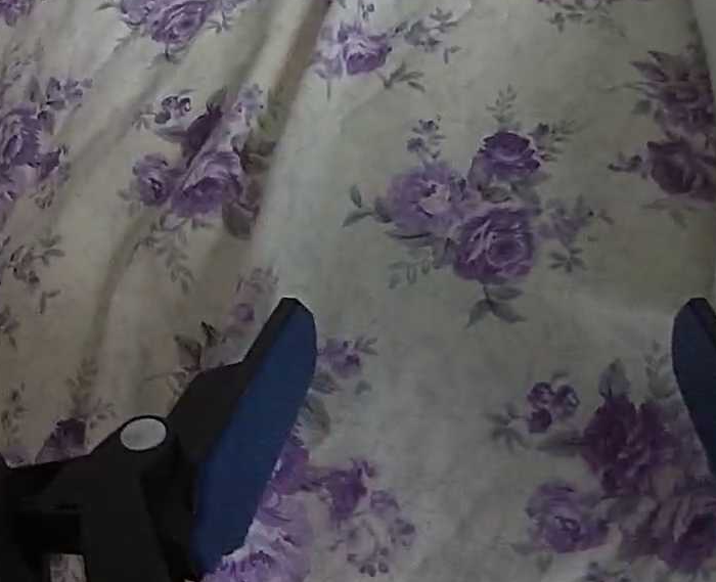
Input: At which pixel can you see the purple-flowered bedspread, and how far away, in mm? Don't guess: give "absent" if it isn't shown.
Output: <296, 54>, 169 mm
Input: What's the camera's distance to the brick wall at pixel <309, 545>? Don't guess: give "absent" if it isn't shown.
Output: absent
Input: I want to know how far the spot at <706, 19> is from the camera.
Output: 148 mm.
